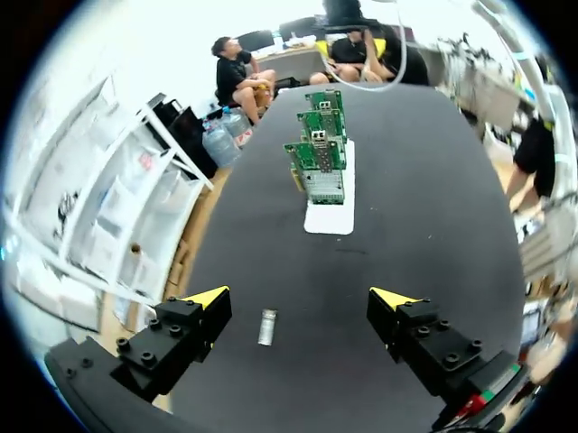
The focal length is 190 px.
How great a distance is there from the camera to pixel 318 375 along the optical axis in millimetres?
201

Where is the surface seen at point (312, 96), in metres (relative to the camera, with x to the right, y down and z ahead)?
(0.024, -0.217, 0.282)

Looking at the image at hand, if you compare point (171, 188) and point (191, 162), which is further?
point (191, 162)

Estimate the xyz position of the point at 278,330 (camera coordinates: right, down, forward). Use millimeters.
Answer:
(-30, 165, 249)

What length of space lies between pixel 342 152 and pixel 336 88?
0.485 m

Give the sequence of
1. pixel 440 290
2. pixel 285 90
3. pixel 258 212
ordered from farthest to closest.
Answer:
1. pixel 285 90
2. pixel 258 212
3. pixel 440 290

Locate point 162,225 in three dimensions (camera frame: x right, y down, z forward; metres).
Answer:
(-1.164, 0.038, 1.323)

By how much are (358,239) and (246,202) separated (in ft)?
0.783

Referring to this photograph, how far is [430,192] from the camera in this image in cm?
29.0

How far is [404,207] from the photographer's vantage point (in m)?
0.292

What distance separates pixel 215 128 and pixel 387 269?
69.49 inches

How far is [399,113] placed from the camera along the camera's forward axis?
1.390 feet

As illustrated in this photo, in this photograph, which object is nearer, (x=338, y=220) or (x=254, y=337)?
(x=254, y=337)

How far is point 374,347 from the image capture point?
20.3 centimetres

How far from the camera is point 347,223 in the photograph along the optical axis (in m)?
0.305

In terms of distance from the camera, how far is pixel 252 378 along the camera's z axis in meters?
0.215

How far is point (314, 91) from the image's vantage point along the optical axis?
598 mm

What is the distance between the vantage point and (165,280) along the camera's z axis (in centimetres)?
109.0

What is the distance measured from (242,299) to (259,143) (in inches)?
15.79

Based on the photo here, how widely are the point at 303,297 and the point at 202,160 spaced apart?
1.756m

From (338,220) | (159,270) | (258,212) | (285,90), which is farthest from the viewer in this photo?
(159,270)

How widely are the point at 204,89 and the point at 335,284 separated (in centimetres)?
264.8

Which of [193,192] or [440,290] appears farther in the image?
[193,192]
